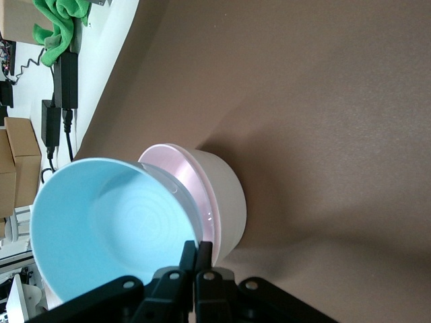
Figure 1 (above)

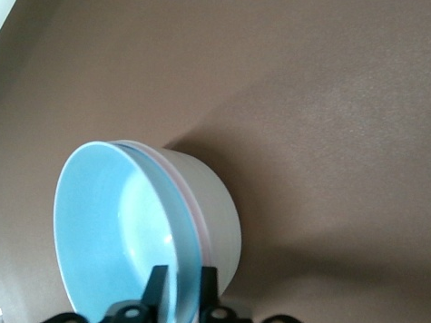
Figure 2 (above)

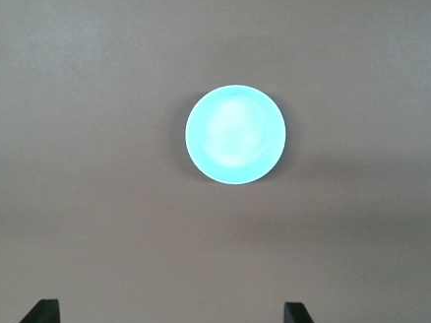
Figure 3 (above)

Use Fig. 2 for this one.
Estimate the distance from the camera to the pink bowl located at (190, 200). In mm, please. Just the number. 169
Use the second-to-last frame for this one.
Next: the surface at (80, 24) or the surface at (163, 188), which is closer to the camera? surface at (163, 188)
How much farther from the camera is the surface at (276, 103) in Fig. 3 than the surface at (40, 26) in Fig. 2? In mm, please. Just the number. 162
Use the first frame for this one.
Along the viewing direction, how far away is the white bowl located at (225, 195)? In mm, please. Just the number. 200
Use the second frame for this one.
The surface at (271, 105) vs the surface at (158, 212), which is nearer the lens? surface at (271, 105)
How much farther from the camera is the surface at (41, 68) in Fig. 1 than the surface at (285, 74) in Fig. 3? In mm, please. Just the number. 234
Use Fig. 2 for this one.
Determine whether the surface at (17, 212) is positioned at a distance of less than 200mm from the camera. no
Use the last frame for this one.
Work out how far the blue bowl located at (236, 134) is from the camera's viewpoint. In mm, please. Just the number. 496
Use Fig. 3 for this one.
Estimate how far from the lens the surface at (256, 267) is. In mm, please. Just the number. 534
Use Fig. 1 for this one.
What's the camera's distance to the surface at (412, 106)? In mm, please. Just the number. 139
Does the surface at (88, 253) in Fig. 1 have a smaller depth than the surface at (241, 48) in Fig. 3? yes
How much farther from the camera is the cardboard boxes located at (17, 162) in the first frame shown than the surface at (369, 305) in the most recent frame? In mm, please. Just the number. 284
